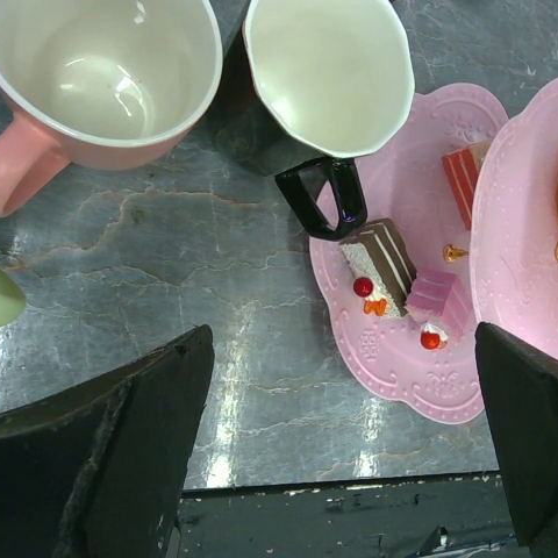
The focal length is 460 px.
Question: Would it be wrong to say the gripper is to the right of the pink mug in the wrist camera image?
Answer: no

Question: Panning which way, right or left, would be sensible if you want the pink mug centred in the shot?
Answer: left

